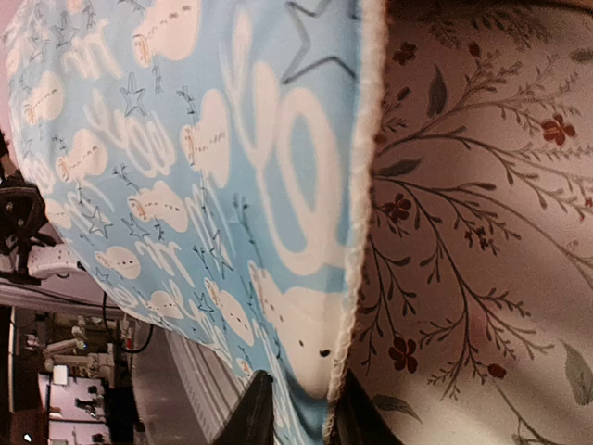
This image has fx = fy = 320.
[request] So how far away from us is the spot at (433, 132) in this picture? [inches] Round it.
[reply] The camera is 6 in from the spot at (433, 132).
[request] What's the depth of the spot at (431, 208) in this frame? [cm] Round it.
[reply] It's about 14 cm away.
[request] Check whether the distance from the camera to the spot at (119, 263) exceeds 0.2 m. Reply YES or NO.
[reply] YES
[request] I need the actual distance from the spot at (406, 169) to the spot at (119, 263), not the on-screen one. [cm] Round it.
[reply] It comes to 23 cm.
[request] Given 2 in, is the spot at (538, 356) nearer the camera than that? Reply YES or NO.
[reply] NO
